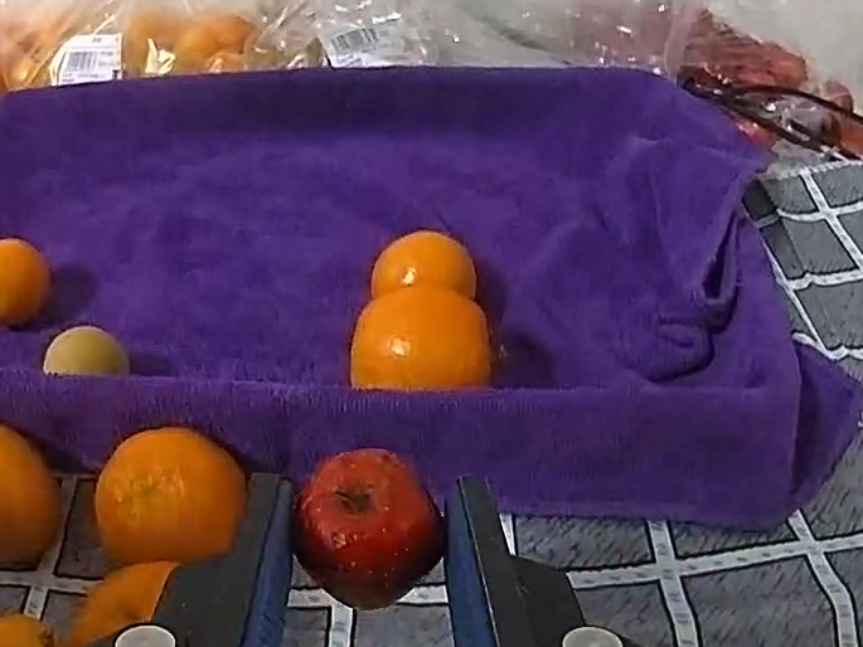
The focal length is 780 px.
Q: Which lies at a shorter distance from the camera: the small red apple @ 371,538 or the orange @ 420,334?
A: the small red apple
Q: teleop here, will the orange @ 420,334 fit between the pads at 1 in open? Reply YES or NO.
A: NO
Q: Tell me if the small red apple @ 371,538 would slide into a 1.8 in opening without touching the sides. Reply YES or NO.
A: YES
